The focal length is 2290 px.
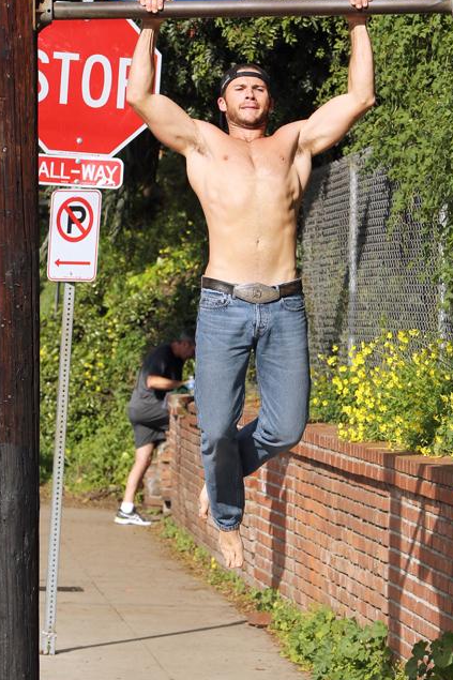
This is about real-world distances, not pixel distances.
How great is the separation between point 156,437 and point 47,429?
4.99m

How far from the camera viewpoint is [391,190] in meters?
15.0

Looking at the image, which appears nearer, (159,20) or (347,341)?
(159,20)

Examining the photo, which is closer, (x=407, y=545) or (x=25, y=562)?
(x=25, y=562)

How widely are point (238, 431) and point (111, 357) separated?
18.7 metres

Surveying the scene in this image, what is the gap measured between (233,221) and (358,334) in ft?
22.5

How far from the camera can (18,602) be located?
8.65 metres

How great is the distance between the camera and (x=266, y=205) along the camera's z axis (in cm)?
950

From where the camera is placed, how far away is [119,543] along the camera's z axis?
70.9 feet

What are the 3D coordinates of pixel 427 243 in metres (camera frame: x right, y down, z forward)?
(1.20, -0.58, 13.68)

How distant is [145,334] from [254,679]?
53.0 ft

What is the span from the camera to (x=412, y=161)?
13.5 metres

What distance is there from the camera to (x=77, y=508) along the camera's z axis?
25.7 meters

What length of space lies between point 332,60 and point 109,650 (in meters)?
8.95

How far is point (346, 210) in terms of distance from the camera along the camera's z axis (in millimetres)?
16703

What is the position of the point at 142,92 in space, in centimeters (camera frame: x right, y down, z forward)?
(-34, -101, 935)

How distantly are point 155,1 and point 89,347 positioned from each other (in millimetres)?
20154

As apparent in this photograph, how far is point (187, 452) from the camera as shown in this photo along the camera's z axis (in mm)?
21878

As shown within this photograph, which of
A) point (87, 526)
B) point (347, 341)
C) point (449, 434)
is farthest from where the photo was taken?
point (87, 526)

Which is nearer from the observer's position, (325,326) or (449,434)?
(449,434)

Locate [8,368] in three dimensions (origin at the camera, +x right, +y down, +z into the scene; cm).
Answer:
(-83, 11, 872)

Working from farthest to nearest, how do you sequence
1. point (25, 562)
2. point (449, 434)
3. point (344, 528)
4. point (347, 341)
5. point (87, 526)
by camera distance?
point (87, 526)
point (347, 341)
point (344, 528)
point (449, 434)
point (25, 562)

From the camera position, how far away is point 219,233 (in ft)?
31.2
